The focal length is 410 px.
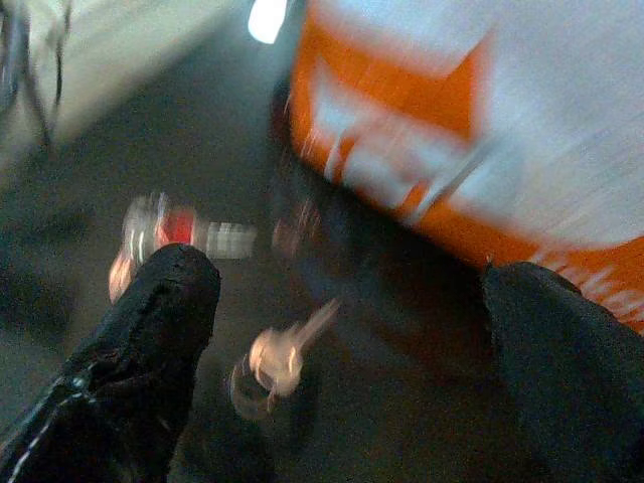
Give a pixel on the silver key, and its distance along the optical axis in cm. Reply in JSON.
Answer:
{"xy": [277, 358], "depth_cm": 19.8}

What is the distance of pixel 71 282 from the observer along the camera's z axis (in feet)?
0.652

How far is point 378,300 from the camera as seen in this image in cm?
21.8

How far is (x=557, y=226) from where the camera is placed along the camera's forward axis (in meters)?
0.176

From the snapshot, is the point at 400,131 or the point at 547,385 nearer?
the point at 547,385

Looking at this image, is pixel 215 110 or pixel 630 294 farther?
pixel 215 110

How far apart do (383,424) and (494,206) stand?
0.378ft

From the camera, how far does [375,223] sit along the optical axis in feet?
0.777

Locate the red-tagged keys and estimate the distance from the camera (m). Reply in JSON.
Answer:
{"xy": [171, 228], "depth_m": 0.213}

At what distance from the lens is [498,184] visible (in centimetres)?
17.7

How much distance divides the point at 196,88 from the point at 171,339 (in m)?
0.219

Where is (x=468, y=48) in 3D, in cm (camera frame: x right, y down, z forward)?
(5.3, -6.7, 14.6)

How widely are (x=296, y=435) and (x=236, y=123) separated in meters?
0.176

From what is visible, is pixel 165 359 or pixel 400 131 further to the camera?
pixel 400 131

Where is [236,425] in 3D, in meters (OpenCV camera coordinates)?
(-0.038, 0.087, 0.186)

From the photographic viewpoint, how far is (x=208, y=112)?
24.8 cm

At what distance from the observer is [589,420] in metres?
0.064

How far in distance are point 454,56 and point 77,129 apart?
20.2cm

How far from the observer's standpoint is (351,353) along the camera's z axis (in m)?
0.205
